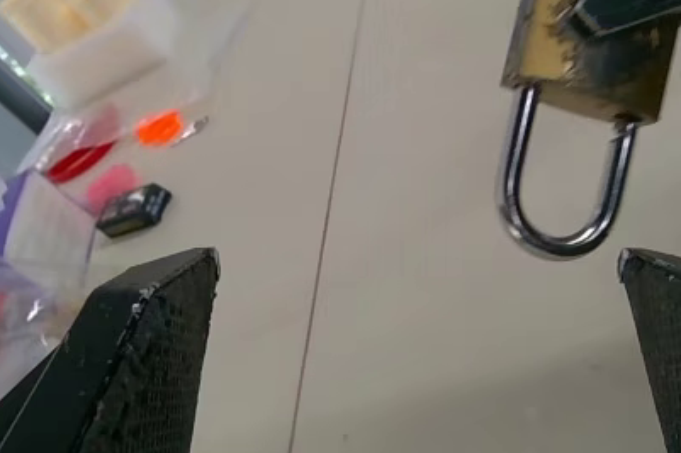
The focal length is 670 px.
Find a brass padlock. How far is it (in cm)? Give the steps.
Position in the image: (612, 77)
Edges: (501, 80), (658, 116)
Span in the image = √((658 - 501)² + (116 - 80)²) = 161 px
Real span ≈ 2.3 cm
Depth = focal length · real span / span in the image = 670 · 2.3 / 161 = 9.6 cm
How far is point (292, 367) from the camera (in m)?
0.28
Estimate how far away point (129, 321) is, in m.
0.07
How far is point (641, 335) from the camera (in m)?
0.10
